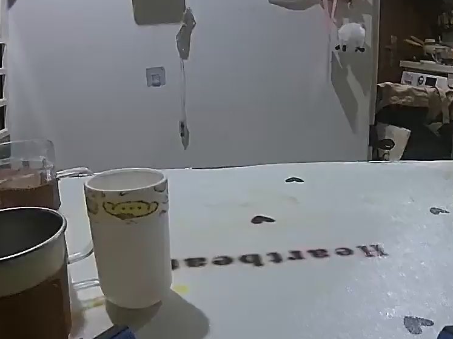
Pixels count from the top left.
First claim: the white cartoon cup at (130, 236) is closer to the camera than the brown-sleeved metal cup at (5, 282). Second claim: the brown-sleeved metal cup at (5, 282) is closer to the camera than the white cartoon cup at (130, 236). Which should be accepted, the first claim or the second claim? the second claim
Is it wrong to say that the brown-sleeved metal cup at (5, 282) sits right of the white cartoon cup at (130, 236) from the camera's point of view? yes
If the arms must not cross, with one working from the image's left and the other from its right, which object goes to the left arm, the brown-sleeved metal cup at (5, 282) or the white cartoon cup at (130, 236)? the brown-sleeved metal cup
If the gripper always grabs whichever remaining object is closest to the camera, would it grab the brown-sleeved metal cup at (5, 282) later than the white cartoon cup at (130, 236)? no
